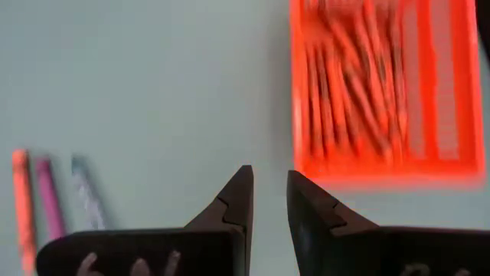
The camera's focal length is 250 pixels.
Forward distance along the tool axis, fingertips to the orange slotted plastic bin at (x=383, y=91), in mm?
107 mm
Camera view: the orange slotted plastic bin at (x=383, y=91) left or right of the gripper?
right
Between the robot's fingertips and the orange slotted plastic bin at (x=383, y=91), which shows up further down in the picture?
the robot's fingertips
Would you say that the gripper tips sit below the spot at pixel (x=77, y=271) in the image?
no
